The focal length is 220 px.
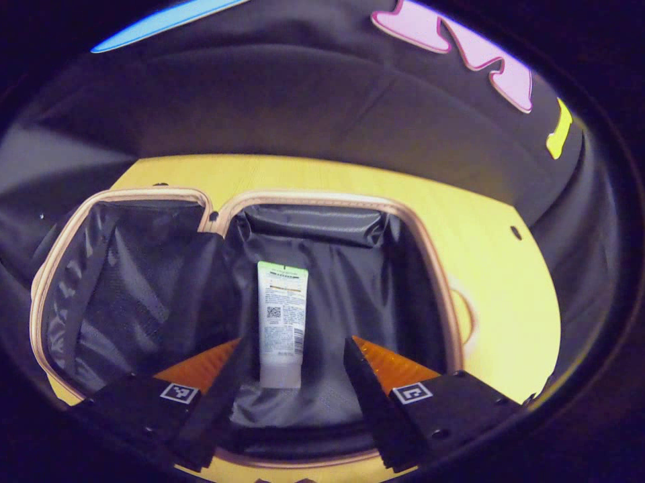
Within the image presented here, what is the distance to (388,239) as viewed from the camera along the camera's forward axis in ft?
0.886

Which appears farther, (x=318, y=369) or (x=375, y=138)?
(x=375, y=138)

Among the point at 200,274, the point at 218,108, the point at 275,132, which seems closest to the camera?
the point at 200,274

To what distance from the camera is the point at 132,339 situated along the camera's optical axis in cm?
11.9

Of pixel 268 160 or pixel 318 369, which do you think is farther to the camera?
pixel 268 160

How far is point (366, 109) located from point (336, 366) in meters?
0.375

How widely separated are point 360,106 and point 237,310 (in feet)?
1.129

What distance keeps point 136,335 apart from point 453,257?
457 millimetres

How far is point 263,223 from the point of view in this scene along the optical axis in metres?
0.246

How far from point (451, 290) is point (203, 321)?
0.750 feet

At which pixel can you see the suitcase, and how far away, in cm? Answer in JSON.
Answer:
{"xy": [436, 268], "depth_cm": 19.9}

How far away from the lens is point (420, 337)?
18.5cm

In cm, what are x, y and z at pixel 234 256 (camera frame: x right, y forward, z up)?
(-9.7, 22.2, -1.9)

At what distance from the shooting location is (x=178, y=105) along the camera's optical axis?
0.686 ft

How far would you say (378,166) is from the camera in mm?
397

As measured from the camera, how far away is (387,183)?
39.8 centimetres

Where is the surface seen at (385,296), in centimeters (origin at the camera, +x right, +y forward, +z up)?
(7.6, 24.0, -7.2)

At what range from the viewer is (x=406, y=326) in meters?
0.210
